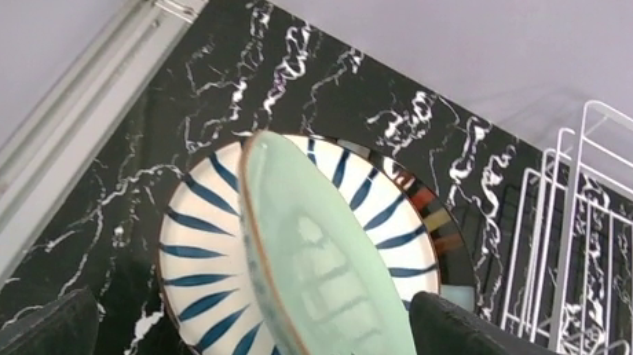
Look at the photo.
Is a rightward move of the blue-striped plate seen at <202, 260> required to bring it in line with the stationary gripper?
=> yes
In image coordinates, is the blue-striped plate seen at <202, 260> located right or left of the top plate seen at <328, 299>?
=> left
